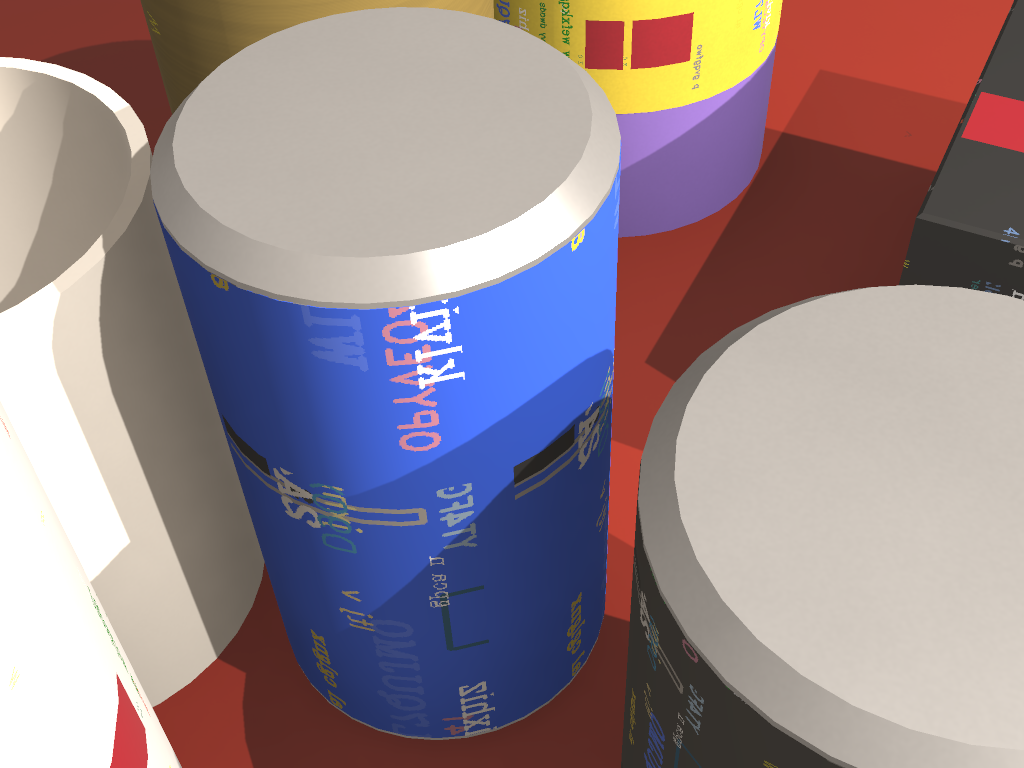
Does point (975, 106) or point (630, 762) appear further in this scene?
point (975, 106)

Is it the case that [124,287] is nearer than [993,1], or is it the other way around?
[124,287]

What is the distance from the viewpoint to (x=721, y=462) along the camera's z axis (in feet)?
0.485

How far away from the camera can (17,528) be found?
12.3 cm

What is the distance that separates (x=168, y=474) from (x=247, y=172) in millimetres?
73

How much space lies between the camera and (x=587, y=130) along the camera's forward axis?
0.172 m

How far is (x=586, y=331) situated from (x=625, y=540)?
103 millimetres

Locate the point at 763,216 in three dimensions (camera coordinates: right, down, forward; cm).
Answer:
(6.9, -4.6, 34.6)

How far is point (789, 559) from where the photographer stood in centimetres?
13.8

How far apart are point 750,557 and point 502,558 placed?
7.0cm

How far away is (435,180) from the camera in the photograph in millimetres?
166

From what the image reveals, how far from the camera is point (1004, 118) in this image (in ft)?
0.794

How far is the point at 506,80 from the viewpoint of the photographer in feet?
0.594

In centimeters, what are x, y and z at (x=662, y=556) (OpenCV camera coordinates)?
(1.7, 1.9, 14.2)

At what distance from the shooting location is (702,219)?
34.6cm

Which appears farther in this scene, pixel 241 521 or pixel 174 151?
pixel 241 521

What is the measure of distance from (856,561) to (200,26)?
0.550 feet
